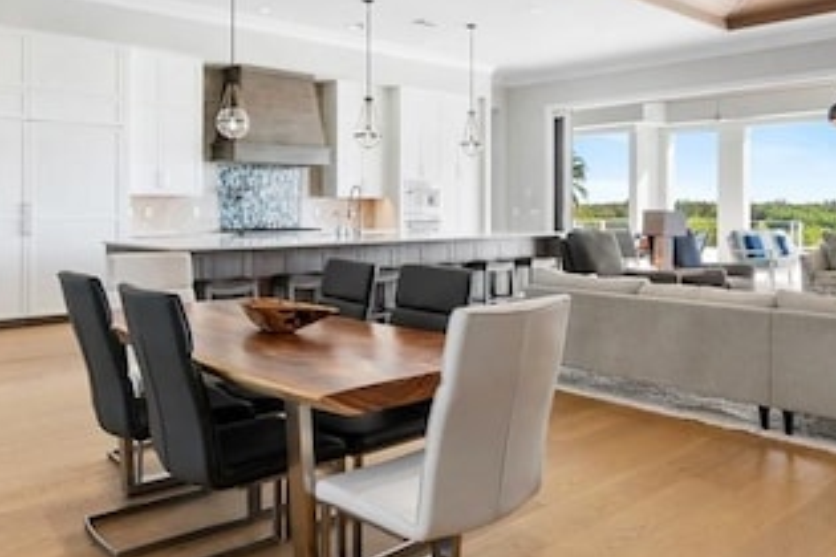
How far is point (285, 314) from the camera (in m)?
2.850
